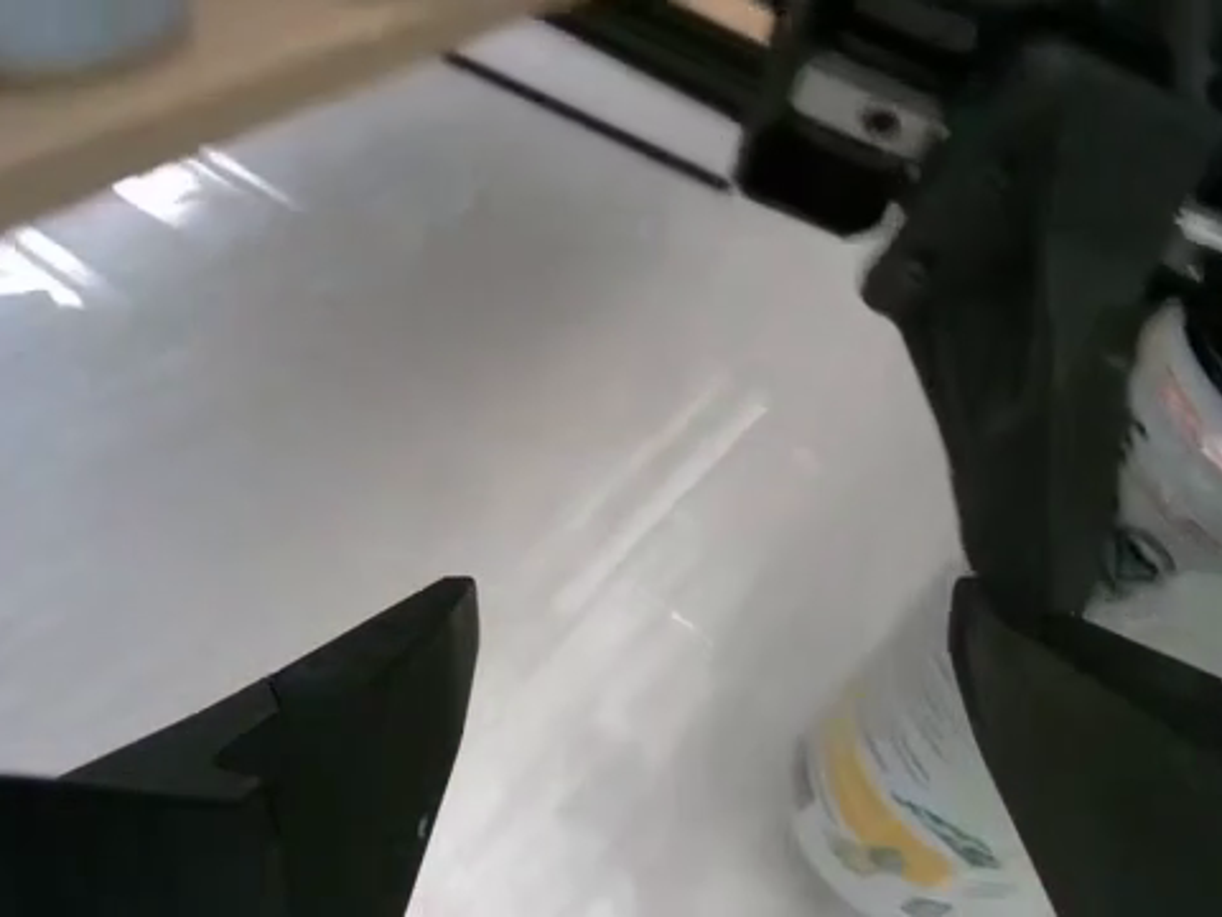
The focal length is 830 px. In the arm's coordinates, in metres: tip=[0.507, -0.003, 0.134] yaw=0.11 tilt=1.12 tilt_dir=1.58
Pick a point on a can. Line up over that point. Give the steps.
Can: at (907, 790)
Spot straight below the gripper: (564, 908)
Offset right in the picture ≈ 0.062 m
Offset up in the picture ≈ 0.007 m
Picture right, in the arm's axes = (cos(yaw), sin(yaw)) = (cos(0.11), sin(0.11)) = (0.994, 0.110)
Picture up, in the arm's axes = (-sin(yaw), cos(yaw)) = (-0.110, 0.994)
Move = offset right * picture right + offset up * picture up = 0.062 * (0.994, 0.110) + 0.007 * (-0.110, 0.994) = (0.061, 0.014) m
New position = tip + move = (0.507, -0.003) + (0.061, 0.014) = (0.568, 0.011) m
Length of the move = sqrt(0.061^2 + 0.014^2) = 0.063 m
Lined up before the move (within 0.02 m)? 0.063 >= 0.02, so no
